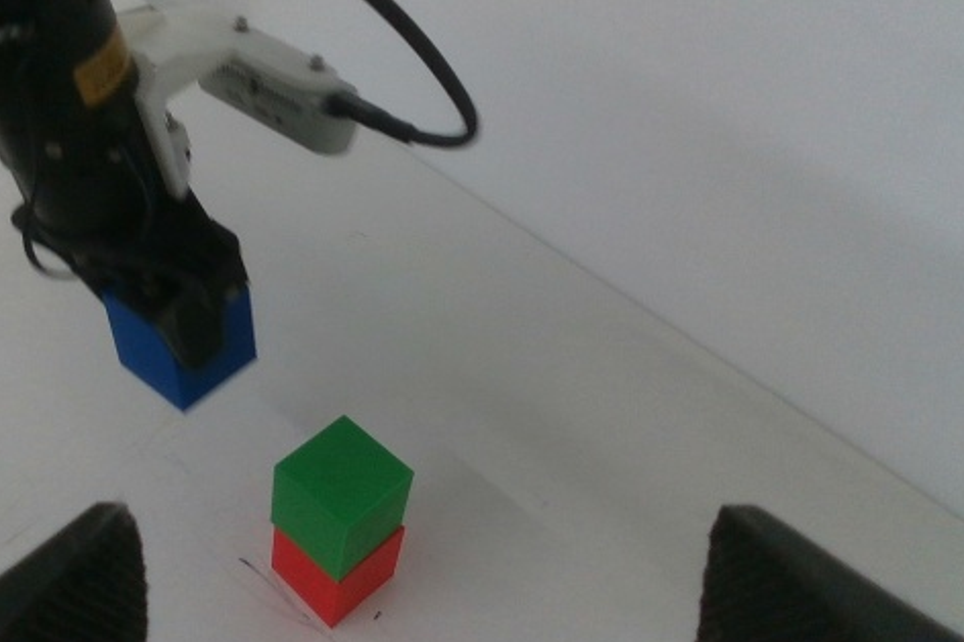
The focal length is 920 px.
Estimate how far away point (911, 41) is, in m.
0.513
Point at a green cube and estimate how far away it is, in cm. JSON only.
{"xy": [342, 489], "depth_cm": 44.0}
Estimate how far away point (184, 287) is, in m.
0.357
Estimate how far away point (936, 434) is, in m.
0.608
